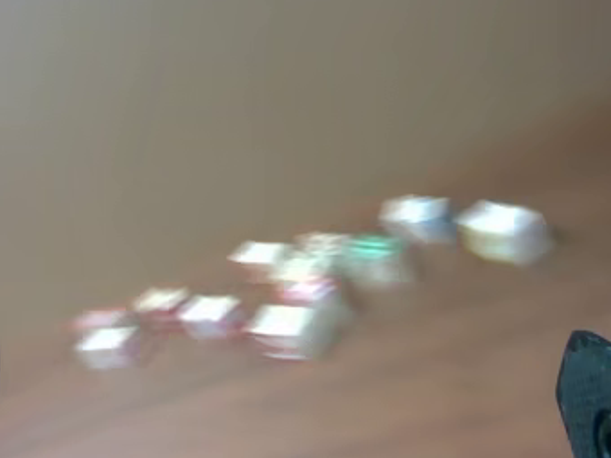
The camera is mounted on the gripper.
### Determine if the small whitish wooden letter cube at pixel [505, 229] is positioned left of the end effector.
no

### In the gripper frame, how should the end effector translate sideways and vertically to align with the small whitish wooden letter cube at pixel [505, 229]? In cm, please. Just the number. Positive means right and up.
16.4, -16.2

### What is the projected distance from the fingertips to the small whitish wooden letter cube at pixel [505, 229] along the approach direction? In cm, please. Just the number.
29.1

